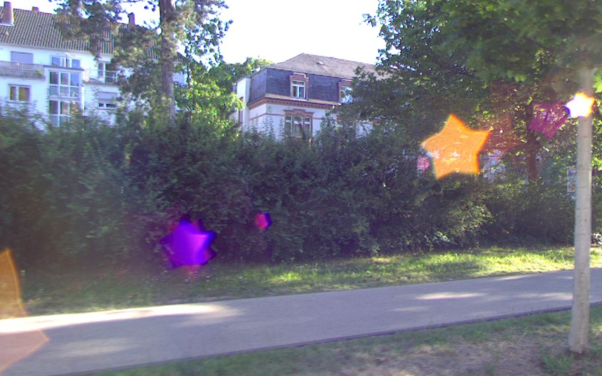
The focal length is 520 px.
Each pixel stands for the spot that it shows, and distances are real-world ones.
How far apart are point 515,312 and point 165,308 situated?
15.1ft

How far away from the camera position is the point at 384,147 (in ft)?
30.1

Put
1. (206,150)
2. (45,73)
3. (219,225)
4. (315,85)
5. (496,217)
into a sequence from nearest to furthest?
(219,225) < (206,150) < (496,217) < (45,73) < (315,85)

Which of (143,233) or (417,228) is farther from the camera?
(417,228)

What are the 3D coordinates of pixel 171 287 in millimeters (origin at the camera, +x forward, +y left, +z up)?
(7501, 1794, -1341)

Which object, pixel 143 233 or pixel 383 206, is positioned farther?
pixel 383 206

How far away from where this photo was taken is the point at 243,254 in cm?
830

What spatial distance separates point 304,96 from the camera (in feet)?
177

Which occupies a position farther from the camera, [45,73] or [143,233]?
[45,73]

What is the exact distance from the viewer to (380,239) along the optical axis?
32.5ft

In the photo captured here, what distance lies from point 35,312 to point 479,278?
669 centimetres

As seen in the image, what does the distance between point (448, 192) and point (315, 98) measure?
44991 mm

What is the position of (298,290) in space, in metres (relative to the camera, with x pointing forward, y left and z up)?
(8.12, 0.03, -1.52)

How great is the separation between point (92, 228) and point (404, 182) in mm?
5066

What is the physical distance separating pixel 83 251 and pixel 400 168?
554 cm

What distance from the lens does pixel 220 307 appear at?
7.24 metres

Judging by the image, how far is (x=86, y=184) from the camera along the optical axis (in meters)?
7.61

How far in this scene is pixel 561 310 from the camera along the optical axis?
22.1 feet

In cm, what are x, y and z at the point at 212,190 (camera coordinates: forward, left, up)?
(785, 128, -3)

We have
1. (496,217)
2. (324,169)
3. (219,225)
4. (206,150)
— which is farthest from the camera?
(496,217)

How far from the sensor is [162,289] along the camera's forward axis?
745cm

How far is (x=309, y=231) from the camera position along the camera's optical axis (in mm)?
8567

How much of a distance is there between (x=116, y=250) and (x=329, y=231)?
3.43 m
